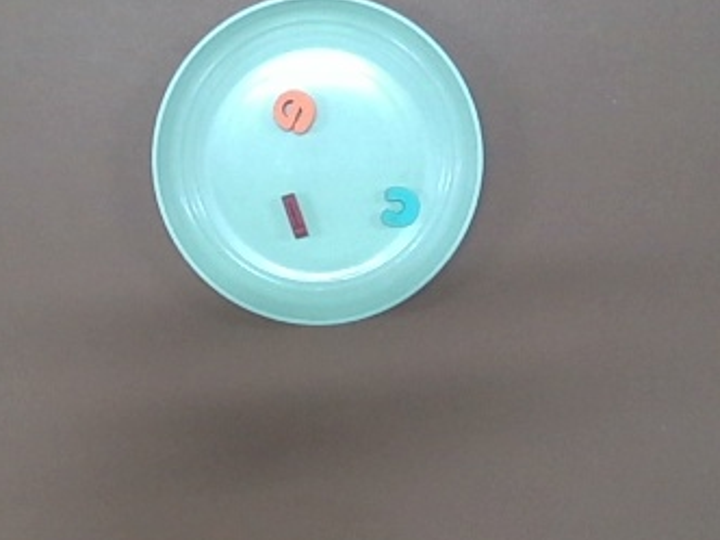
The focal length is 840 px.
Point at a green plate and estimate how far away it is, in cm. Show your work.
Location: (317, 226)
Edges: (152, 159), (482, 159)
Apparent size = 482 − 152 = 330 px
True size ≈ 19.7 cm
Distance from the camera = focal length × true size / apparent size = 840 × 19.7 / 330 = 50.1 cm
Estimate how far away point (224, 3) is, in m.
0.51
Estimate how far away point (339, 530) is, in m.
0.57
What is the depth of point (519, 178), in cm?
52.6
